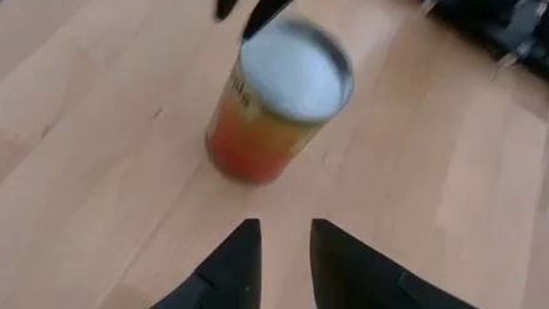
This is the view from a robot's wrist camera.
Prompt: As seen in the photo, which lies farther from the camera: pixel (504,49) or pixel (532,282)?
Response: Pixel (504,49).

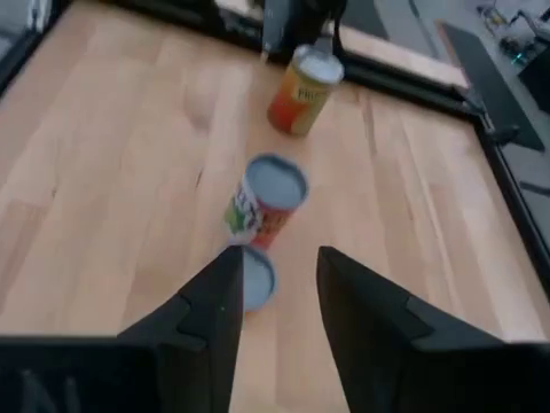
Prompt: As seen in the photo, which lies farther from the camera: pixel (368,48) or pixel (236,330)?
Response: Pixel (368,48).

